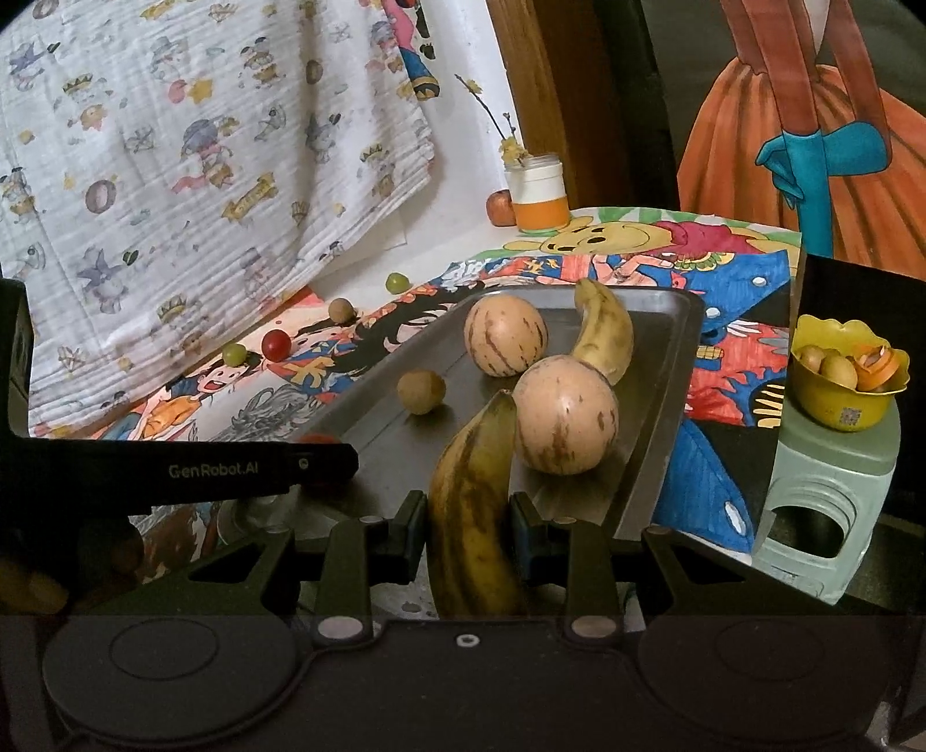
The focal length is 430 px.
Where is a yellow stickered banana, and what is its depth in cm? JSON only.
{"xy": [470, 570], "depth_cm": 10.7}
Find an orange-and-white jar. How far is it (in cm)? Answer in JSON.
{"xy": [535, 181], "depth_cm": 53.3}
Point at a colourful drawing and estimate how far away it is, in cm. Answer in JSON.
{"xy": [796, 142], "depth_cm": 46.5}
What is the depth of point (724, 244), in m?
0.404
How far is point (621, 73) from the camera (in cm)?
60.5
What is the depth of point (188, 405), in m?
0.367
